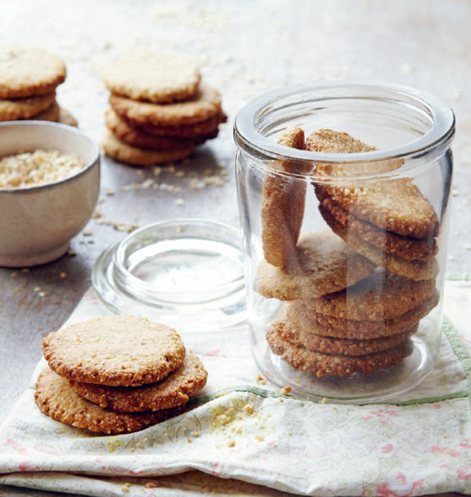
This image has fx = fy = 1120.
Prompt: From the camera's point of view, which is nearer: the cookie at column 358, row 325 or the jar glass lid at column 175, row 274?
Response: The cookie.

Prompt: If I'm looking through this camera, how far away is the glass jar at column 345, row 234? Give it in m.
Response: Around 0.537 meters.

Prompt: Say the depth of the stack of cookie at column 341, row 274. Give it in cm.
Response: Around 54.6 centimeters.

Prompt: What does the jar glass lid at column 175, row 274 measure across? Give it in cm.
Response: Around 9.2 centimeters.

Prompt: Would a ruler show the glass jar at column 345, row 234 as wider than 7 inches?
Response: No.

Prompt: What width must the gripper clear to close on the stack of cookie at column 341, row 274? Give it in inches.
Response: Around 3.4 inches.

